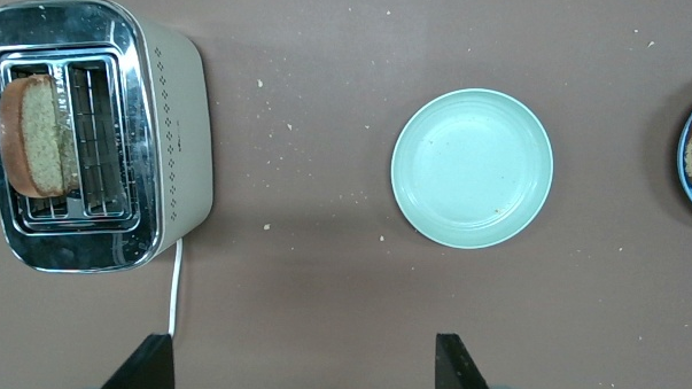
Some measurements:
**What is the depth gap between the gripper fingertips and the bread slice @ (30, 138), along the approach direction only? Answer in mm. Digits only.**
198

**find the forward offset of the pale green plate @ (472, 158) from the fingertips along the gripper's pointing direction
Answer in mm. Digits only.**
402

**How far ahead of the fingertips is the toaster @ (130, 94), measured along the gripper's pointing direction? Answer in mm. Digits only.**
232

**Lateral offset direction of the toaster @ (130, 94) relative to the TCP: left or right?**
left

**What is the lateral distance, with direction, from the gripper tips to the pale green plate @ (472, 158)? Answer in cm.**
18.4 to the right

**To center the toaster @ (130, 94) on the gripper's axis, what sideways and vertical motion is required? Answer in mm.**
168 to the left and 112 up

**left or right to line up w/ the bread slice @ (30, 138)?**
left

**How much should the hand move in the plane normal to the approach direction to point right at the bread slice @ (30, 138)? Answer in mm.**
235 to the left and 74 up

